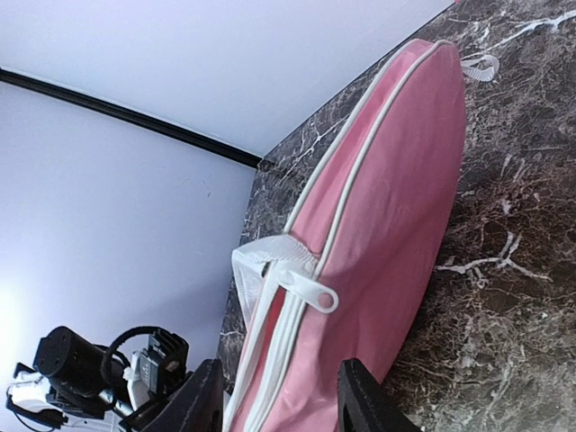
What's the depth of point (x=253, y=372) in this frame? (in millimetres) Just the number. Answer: 163
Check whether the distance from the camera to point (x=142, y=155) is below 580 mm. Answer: No.
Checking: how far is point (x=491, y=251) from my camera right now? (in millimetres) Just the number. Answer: 222
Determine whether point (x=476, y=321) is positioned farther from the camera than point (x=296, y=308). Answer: Yes.
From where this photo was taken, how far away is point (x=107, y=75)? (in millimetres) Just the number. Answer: 677
